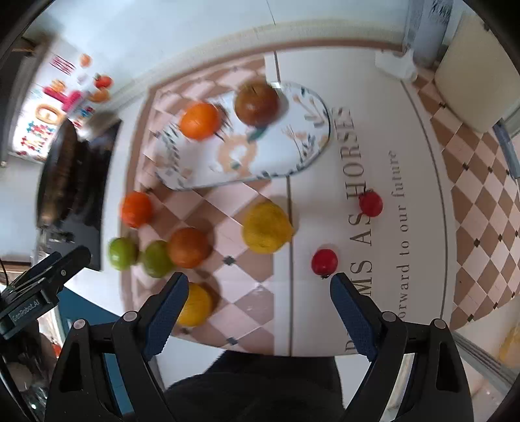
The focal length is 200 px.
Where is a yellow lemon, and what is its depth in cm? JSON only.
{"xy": [268, 229], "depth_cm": 20.6}
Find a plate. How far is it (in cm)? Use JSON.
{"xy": [240, 153], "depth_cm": 27.6}
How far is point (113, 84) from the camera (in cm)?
33.7
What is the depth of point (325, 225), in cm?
23.9
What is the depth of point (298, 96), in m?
0.249
